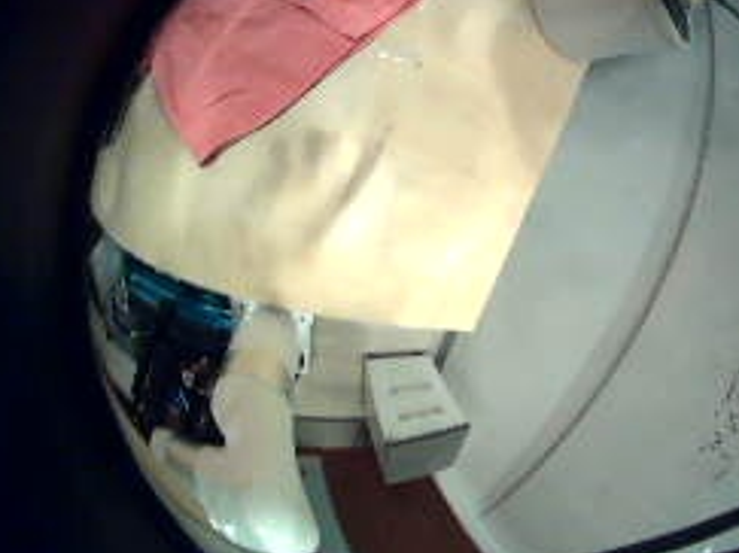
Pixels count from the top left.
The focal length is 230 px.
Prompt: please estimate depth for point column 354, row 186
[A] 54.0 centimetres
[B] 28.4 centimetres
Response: B

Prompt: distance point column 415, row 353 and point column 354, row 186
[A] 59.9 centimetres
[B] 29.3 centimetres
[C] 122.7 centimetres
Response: C

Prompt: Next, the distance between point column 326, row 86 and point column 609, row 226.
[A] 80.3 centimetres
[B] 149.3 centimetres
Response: A

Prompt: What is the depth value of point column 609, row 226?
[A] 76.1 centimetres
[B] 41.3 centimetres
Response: B

